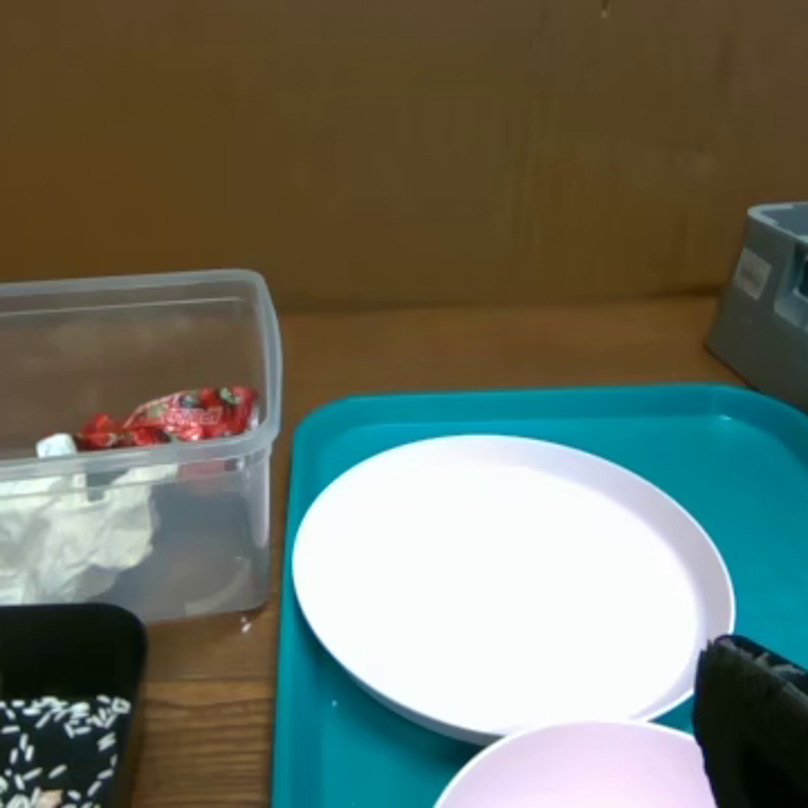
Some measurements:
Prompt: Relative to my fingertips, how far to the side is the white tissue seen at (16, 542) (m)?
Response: 0.128 to the left

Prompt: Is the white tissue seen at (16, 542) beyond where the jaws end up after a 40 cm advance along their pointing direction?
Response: no

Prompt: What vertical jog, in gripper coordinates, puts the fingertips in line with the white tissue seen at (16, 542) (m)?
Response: 0.097 down

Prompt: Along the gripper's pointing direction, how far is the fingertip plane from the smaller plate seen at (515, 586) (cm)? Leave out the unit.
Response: 19.0

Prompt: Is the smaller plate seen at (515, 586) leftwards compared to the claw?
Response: no

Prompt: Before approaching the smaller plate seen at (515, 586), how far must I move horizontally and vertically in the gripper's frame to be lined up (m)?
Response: 0.075 to the right, 0.146 down

